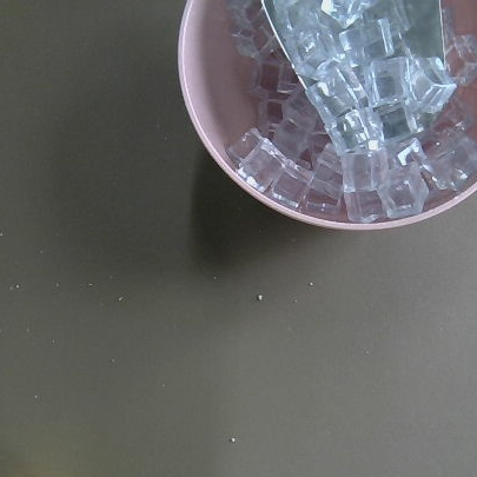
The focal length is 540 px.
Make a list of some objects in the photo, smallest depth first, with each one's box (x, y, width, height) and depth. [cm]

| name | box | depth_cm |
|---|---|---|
| clear ice cube | [404, 58, 53, 56] | 29.8 |
| clear ice cube | [365, 58, 41, 48] | 30.0 |
| clear ice cube | [338, 18, 57, 48] | 30.2 |
| clear ice cube | [306, 64, 60, 58] | 30.5 |
| clear ice cube | [379, 164, 50, 55] | 30.6 |
| clear ice cube | [327, 108, 56, 44] | 30.8 |
| clear ice cube | [375, 102, 48, 42] | 31.2 |
| clear ice cube | [340, 148, 50, 44] | 31.3 |
| clear ice cube | [344, 190, 42, 34] | 32.1 |
| clear ice cube | [237, 139, 48, 53] | 32.5 |
| clear ice cube | [269, 163, 43, 45] | 32.9 |
| clear ice cube | [226, 128, 38, 39] | 34.3 |
| clear ice cube | [249, 57, 34, 42] | 36.3 |
| clear ice cube | [257, 98, 26, 39] | 36.5 |

